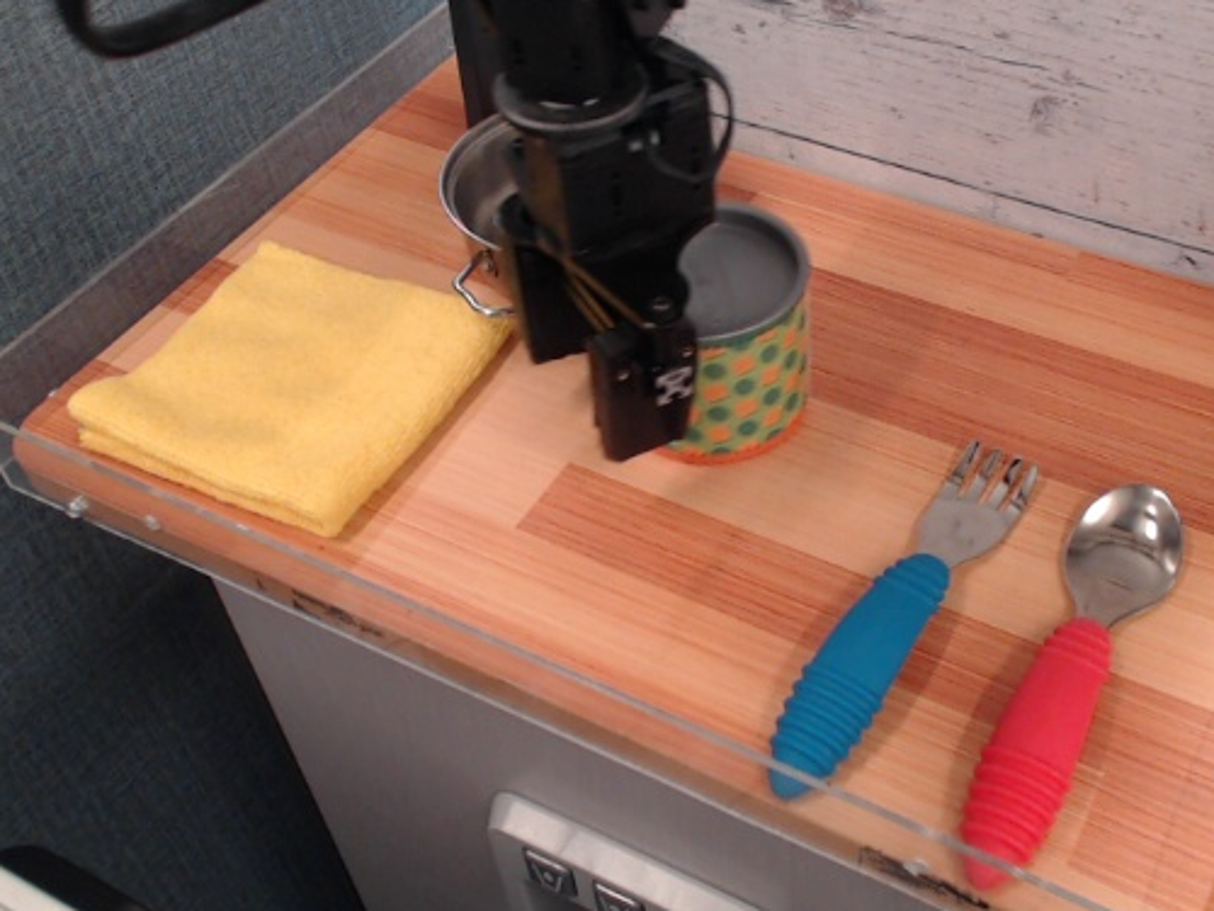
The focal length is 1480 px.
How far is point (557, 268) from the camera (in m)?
0.451
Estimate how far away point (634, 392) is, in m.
0.415
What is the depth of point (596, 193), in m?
0.402
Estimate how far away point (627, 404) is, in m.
0.417
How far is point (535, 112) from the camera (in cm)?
38.1
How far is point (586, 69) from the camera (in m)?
0.375
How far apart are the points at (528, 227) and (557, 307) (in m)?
0.031
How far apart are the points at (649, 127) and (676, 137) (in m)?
0.009
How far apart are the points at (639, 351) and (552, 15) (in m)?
0.093
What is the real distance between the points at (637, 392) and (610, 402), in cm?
0.8
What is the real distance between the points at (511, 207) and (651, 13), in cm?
9.5
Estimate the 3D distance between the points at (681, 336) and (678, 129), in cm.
5.7
